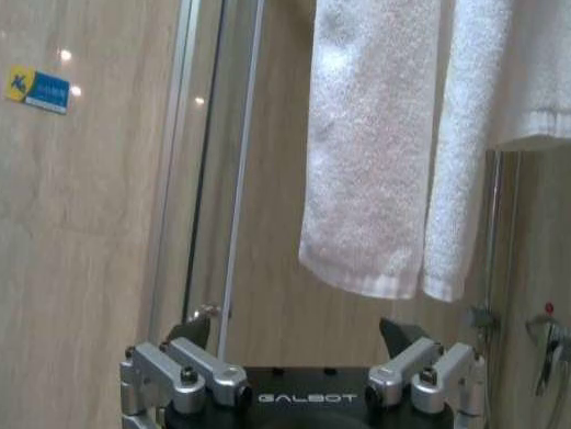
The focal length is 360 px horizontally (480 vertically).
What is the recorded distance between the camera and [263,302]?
1.08m

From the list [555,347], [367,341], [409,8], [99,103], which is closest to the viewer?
[409,8]

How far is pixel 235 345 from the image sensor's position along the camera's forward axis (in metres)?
1.04

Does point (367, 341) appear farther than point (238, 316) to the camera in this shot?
Yes

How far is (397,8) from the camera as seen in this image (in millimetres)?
290

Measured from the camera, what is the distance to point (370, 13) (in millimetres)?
291

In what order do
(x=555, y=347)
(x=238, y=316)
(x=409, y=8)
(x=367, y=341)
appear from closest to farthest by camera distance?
(x=409, y=8) < (x=555, y=347) < (x=238, y=316) < (x=367, y=341)

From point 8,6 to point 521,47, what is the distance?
990 mm

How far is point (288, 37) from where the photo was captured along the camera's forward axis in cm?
109.8

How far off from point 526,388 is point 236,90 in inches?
34.04

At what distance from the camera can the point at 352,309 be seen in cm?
121.7

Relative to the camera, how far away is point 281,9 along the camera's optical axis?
3.562ft

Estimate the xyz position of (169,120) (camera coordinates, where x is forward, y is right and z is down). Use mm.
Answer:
(918, -301, -183)

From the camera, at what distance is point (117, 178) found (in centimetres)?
89.0

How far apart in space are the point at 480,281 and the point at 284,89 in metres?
0.70

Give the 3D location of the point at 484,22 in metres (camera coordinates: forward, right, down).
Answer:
(0.285, 0.158, -0.114)

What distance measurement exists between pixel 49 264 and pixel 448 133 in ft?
2.90

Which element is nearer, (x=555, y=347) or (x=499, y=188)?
(x=555, y=347)

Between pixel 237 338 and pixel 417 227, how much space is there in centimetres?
83.2

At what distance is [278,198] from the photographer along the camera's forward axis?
109.7 cm

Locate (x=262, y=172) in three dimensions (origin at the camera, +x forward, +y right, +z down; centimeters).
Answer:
(107.2, -6.9, -9.4)

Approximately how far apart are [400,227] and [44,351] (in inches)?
34.78

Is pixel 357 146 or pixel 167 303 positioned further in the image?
pixel 167 303
